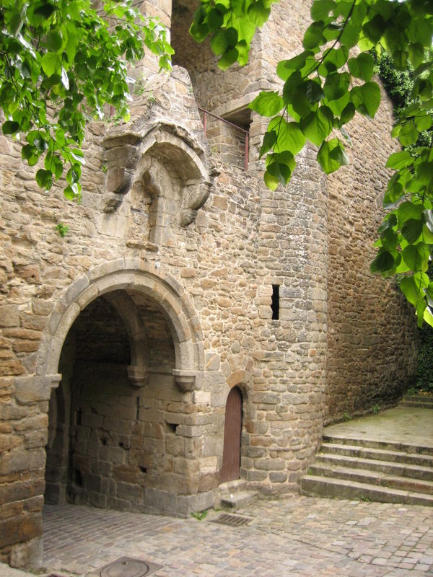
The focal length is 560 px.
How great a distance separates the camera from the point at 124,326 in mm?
8414

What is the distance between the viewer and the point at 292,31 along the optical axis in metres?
10.3

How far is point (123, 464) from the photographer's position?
8.16m

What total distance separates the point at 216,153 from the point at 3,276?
542 centimetres

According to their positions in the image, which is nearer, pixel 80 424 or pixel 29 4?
pixel 29 4

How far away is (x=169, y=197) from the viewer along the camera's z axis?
7.48 meters

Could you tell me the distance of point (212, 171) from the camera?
25.0 ft

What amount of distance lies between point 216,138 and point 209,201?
7.81ft

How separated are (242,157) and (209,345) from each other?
3930 millimetres

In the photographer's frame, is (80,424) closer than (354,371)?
Yes

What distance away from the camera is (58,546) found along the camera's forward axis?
21.5 feet

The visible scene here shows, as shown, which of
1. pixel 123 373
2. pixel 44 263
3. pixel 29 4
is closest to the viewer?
pixel 29 4

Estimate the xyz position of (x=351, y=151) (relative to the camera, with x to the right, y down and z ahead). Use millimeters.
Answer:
(2866, -2911, 11945)

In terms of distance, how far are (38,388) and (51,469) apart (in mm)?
3895

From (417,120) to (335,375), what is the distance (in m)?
8.91

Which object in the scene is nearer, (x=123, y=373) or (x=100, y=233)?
(x=100, y=233)

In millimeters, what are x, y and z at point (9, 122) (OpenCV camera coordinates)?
(-1239, -997, 3381)

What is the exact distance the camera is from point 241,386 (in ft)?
28.9

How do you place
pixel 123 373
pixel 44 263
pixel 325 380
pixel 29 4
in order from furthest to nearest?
pixel 325 380 > pixel 123 373 > pixel 44 263 > pixel 29 4

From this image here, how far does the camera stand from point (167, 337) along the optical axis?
7.96 meters

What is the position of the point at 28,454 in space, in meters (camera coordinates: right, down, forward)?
(-1.86, 1.64, 5.57)

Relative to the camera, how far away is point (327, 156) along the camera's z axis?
93.8 inches

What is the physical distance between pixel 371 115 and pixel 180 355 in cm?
578
